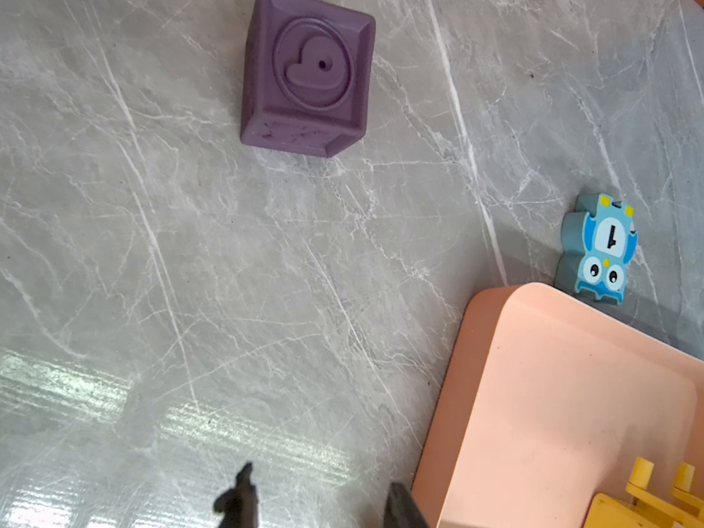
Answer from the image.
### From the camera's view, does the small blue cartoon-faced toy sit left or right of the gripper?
Right.

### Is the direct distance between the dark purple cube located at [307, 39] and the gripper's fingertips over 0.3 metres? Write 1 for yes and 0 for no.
0

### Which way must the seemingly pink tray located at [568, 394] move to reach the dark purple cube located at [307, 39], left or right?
Left.

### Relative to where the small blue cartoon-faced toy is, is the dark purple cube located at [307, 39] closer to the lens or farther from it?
Closer.

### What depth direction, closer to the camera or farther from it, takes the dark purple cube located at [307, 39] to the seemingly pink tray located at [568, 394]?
Farther.

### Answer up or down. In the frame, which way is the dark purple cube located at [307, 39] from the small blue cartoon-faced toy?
Up.

